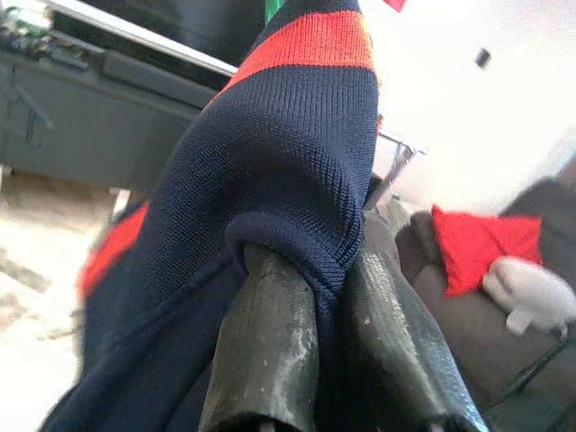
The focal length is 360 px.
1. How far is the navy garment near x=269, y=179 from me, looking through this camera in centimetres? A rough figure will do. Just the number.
8
